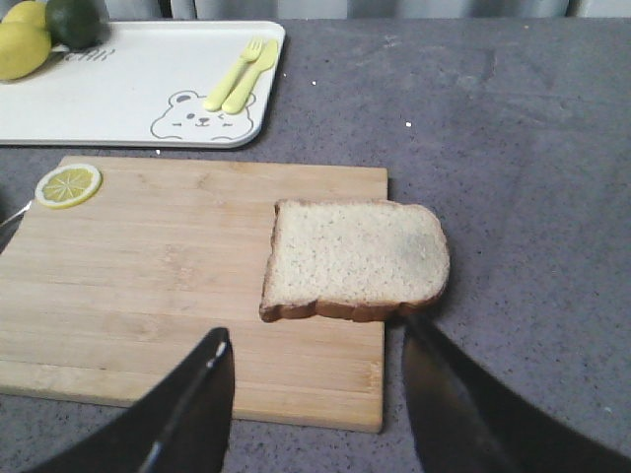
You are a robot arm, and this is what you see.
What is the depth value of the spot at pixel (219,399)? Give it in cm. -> About 9.4 centimetres.
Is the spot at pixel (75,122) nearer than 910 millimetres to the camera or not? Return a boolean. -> True
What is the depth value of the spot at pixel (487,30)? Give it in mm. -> About 663 millimetres.
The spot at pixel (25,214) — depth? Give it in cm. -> About 43.7 centimetres.
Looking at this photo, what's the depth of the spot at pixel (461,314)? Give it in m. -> About 0.370 metres.
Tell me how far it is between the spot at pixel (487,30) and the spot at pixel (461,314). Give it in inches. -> About 18.1 inches.
